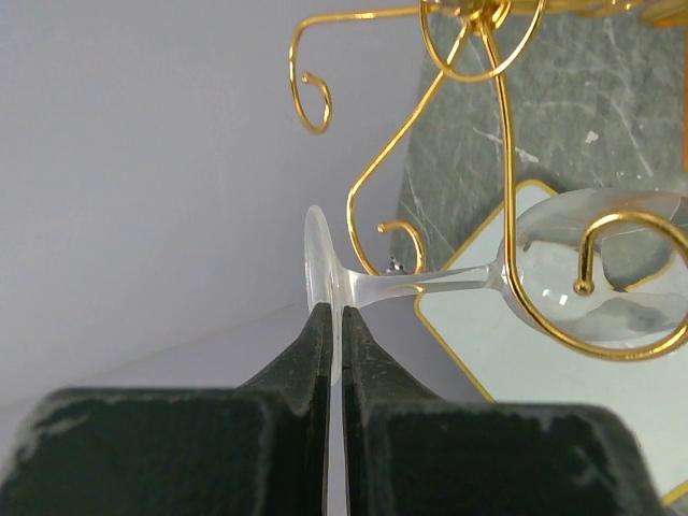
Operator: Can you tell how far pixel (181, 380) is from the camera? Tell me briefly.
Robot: Its depth is about 584 mm.
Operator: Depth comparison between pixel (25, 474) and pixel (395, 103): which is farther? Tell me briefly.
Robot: Pixel (395, 103), by depth.
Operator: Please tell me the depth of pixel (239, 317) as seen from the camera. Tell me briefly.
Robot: Estimated at 675 mm.
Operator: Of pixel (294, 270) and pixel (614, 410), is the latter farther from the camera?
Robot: no
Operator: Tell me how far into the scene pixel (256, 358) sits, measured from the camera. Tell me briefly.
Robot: Close to 623 mm.
